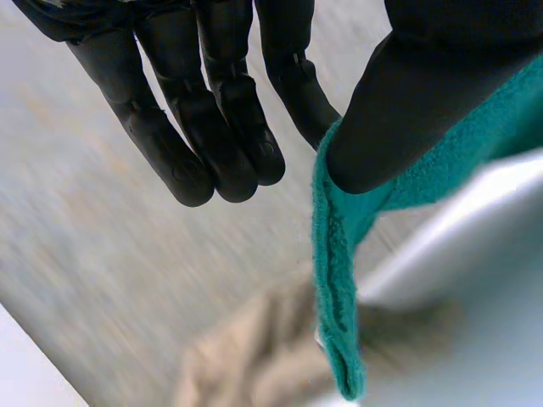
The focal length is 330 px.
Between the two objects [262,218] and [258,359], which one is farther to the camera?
[262,218]

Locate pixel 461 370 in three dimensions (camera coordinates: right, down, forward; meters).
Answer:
(0.195, 0.170, 0.339)

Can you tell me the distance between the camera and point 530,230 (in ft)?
1.50

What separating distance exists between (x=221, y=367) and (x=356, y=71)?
562 millimetres

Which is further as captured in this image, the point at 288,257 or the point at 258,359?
the point at 288,257

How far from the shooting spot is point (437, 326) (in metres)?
0.40

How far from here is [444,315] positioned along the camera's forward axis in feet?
1.34

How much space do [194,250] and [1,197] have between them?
1.019 ft

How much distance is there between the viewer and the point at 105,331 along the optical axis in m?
0.54

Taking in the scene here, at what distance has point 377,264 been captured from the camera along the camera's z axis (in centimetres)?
63.2

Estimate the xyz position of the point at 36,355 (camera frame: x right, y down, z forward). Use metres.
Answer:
(-0.366, 0.232, 0.512)

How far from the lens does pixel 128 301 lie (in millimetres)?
543

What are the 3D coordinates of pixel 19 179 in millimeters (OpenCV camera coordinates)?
(-401, -43, 523)

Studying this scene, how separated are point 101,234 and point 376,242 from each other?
1.597 feet

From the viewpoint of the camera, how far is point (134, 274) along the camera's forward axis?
546 mm

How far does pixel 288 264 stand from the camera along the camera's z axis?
595 mm

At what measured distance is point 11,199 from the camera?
0.52 metres

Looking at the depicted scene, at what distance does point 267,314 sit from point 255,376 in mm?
80

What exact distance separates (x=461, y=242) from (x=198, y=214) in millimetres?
435

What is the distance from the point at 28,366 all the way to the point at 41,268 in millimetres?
146
